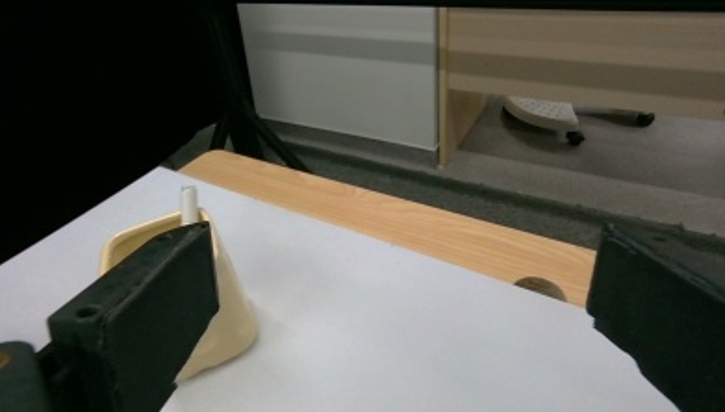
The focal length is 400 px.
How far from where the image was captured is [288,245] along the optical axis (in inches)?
17.47

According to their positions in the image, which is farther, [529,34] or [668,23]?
[529,34]

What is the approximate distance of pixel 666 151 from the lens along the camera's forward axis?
154.8cm

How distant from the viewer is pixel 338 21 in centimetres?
144.6

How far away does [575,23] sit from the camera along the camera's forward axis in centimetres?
112.6

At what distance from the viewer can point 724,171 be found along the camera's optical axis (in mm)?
1416

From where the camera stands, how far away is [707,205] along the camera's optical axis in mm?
1299

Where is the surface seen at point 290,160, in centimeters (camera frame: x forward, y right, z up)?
(154.4, -27.6, 17.3)

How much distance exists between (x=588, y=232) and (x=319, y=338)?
1.191 metres

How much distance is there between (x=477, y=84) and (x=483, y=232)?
104.5cm

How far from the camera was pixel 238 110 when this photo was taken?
1526 millimetres

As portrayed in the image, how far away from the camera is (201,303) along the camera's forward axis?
0.087m

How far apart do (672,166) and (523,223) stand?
0.658 m

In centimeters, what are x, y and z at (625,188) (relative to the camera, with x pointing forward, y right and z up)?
(140.5, 92.7, 6.2)

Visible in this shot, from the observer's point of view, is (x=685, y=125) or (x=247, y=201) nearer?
(x=247, y=201)

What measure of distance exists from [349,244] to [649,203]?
133.2 cm

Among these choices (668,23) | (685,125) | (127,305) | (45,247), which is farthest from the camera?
(685,125)

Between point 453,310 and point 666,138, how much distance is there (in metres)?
1.745

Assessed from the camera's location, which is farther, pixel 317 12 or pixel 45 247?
pixel 317 12

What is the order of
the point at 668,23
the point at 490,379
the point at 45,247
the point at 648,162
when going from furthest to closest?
the point at 648,162 > the point at 668,23 > the point at 45,247 > the point at 490,379

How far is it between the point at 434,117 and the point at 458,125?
0.613ft

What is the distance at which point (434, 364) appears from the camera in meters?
0.316

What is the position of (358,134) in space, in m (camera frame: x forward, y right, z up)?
(1.722, -0.016, 0.304)
